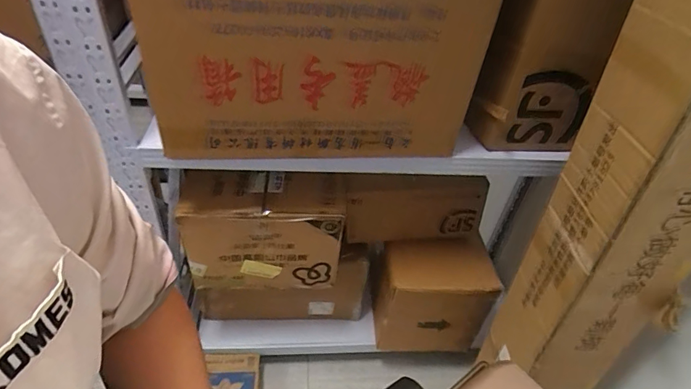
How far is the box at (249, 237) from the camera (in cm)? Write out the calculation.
Edge pixels: (175, 219), (346, 219)
Actual size ≈ 45.3 cm
Size in the image = 346 − 175 = 171 px
Focal length ≈ 420 px
Depth = focal length × actual size / size in the image = 420 × 45.3 / 171 = 111.3 cm
